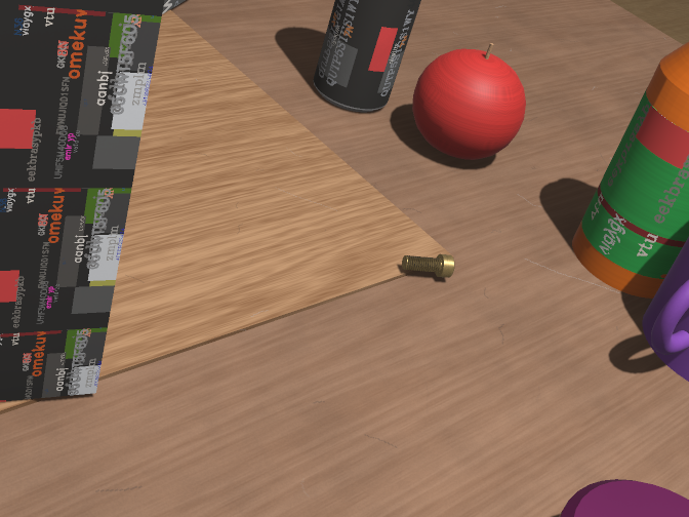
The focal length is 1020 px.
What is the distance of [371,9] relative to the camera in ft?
2.087

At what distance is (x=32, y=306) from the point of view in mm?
381

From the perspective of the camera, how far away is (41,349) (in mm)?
397

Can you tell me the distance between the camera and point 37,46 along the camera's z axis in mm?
316

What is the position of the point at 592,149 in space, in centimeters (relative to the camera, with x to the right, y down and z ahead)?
(17.9, -7.9, 73.5)

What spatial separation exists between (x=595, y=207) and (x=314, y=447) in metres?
0.254

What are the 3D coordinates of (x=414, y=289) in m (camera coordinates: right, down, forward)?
(0.037, 0.017, 0.543)

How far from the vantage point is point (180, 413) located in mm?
430

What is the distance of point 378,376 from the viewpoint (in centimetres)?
48.1

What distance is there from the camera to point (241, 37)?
2.378 feet

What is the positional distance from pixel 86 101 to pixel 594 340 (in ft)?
1.055

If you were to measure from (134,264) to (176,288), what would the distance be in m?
0.025

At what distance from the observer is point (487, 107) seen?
62.5cm

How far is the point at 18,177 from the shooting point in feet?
1.128

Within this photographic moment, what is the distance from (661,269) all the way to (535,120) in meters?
0.200

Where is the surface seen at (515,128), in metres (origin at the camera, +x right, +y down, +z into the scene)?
(0.108, -0.082, 0.644)
